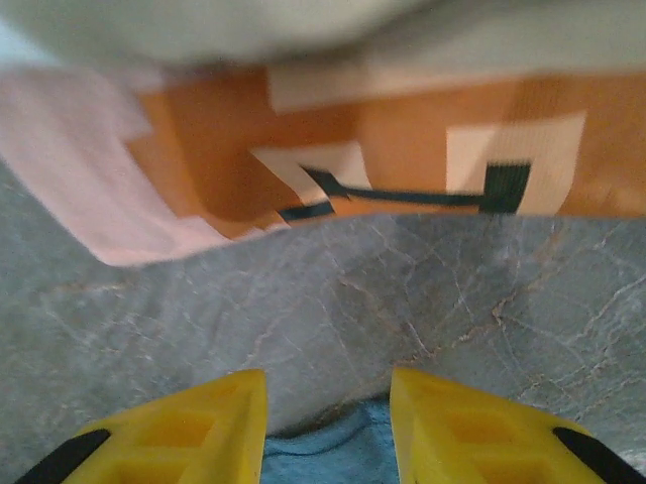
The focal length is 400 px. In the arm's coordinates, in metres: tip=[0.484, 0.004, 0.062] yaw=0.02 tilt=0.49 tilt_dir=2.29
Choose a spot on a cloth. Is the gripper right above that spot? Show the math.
Cloth: pixel (350, 451)
Where the gripper would land: (368, 333)
Error right in the picture ≈ -0.005 m
Error up in the picture ≈ -0.041 m
Picture right, in the arm's axes = (cos(yaw), sin(yaw)) = (cos(0.02), sin(0.02)) = (1.000, 0.020)
Picture up, in the arm's axes = (-sin(yaw), cos(yaw)) = (-0.020, 1.000)
Move = error right · picture right + error up · picture up = -0.005 · (1.000, 0.020) + (-0.041) · (-0.020, 1.000) = (-0.004, -0.041) m
Goal = tip + move = (0.484, 0.004) + (-0.004, -0.041) = (0.480, -0.037) m
Length of the move = √((-0.004)² + (-0.041)²) = 0.041 m
Lined up (within 0.02 m)? 0.041 ≥ 0.02, so no
